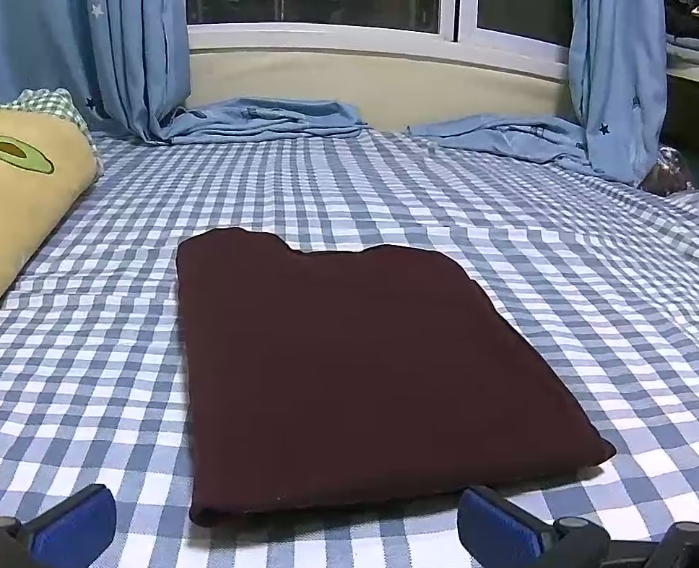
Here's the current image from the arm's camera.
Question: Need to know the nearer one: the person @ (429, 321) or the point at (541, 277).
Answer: Not visible.

Question: Verify: the point at (0, 297) has smaller depth from the camera than the point at (290, 21).
Answer: Yes.

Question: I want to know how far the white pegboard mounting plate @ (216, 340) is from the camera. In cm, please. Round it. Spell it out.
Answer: White pegboard mounting plate not visible.

Question: In terms of depth, which comes first from the camera: the dark maroon garment @ (354, 366) or the point at (263, 11)?
Answer: The dark maroon garment @ (354, 366).

